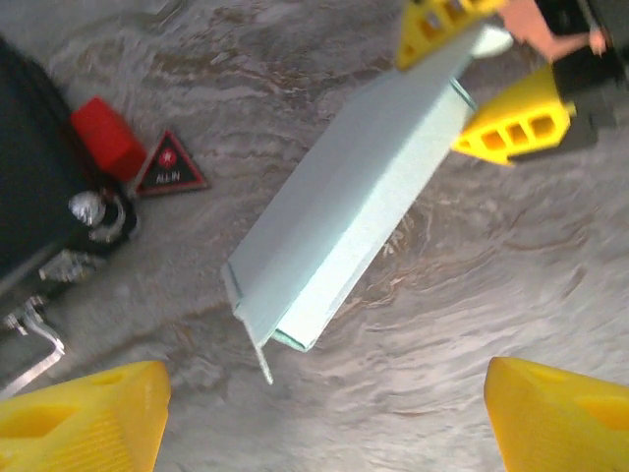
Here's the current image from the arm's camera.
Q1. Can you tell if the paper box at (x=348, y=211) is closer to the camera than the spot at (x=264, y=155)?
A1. Yes

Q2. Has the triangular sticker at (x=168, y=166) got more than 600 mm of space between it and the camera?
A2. No

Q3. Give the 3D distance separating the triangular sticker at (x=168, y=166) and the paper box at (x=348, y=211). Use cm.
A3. 21.6 cm

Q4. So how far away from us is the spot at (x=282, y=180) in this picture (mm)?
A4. 298 mm

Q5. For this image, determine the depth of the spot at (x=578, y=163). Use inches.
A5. 10.4 in

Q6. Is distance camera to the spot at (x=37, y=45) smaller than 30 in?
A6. Yes

